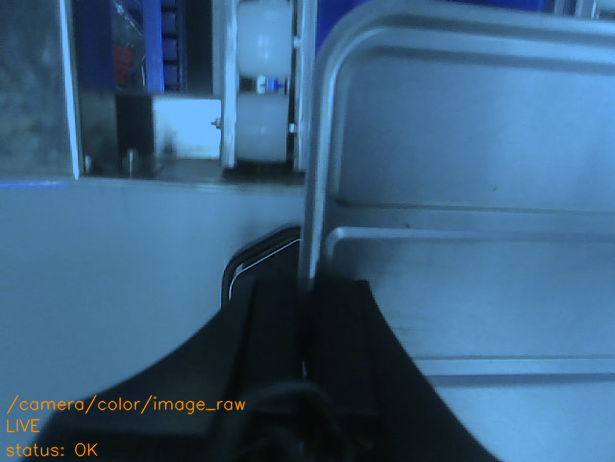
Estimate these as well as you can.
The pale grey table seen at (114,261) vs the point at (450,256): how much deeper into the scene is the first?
About 0.745 m.
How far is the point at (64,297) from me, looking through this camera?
About 0.867 m.
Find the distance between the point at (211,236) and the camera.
About 0.887 m.
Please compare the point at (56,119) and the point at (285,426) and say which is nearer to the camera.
The point at (285,426).
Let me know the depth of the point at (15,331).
About 0.865 m.
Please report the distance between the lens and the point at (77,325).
About 0.870 m.
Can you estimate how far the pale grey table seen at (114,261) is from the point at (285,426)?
About 0.880 m.
